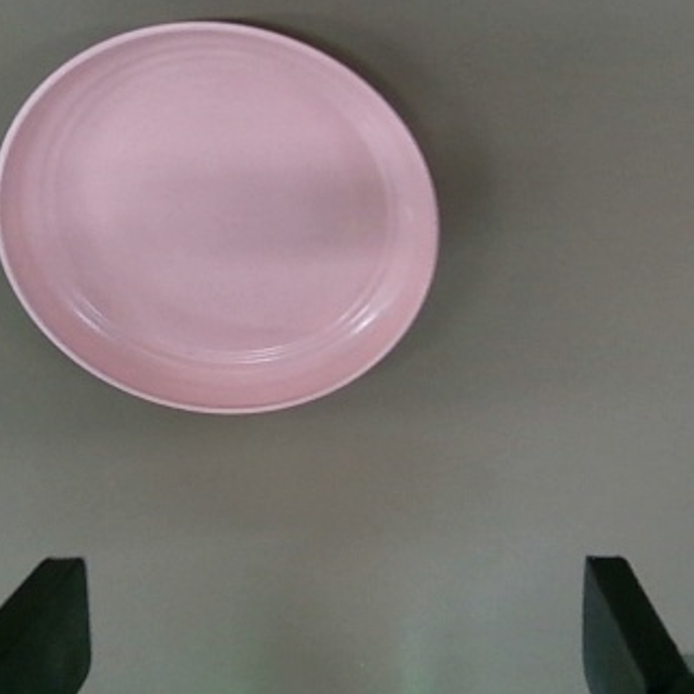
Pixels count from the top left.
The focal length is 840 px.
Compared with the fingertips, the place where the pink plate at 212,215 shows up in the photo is higher.
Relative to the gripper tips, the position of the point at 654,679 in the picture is lower.
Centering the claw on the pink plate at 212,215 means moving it 7.5 cm left and 6.2 cm up.
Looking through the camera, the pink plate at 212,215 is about 39.8 cm away.
